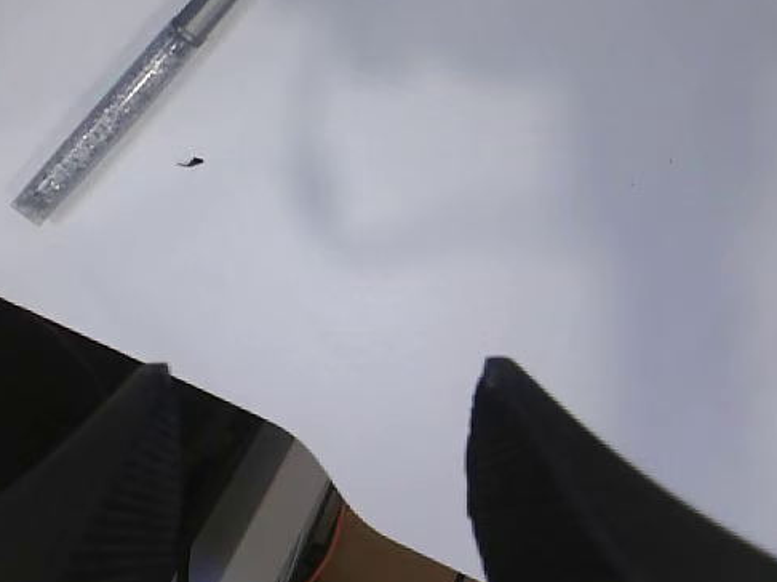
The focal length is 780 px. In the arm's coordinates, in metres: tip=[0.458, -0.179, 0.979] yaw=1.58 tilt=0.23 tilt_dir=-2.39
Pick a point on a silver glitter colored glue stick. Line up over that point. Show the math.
Silver glitter colored glue stick: pixel (155, 67)
Where the gripper would land: (385, 159)
Gap right in the picture ≈ -0.087 m
Gap up in the picture ≈ 0.034 m
Picture right, in the arm's axes = (cos(yaw), sin(yaw)) = (cos(1.58), sin(1.58)) = (-0.009, 1.000)
Picture up, in the arm's axes = (-sin(yaw), cos(yaw)) = (-1.000, -0.009)
Move = gap right * picture right + gap up * picture up = -0.087 * (-0.009, 1.000) + 0.034 * (-1.000, -0.009) = (-0.033, -0.087) m
Target = tip + move = (0.458, -0.179) + (-0.033, -0.087) = (0.425, -0.266) m
Distance to move = sqrt((-0.033)^2 + (-0.087)^2) = 0.093 m
Lined up already (within 0.02 m)? 0.093 >= 0.02, so no
